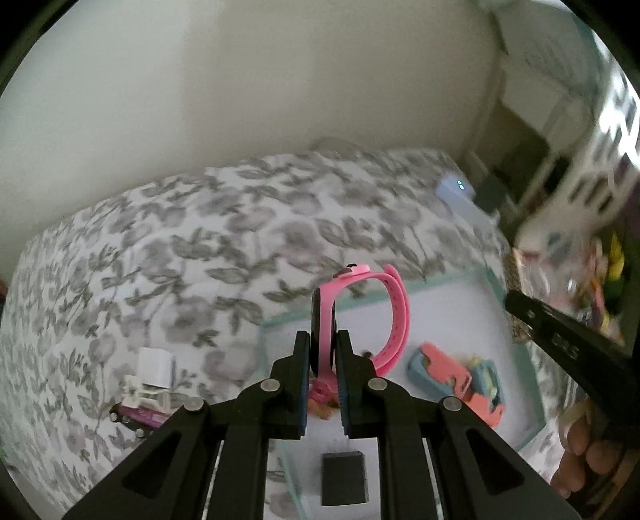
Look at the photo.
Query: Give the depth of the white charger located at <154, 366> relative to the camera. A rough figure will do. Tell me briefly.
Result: Roughly 20 cm.
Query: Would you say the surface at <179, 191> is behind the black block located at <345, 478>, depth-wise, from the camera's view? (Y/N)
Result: Y
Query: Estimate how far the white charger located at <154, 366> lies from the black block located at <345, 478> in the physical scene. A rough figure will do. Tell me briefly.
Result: approx 22 cm
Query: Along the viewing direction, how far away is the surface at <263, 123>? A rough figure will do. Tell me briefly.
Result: 38 cm or so.
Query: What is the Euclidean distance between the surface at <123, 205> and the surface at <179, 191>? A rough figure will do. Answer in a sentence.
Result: I get 14 cm.
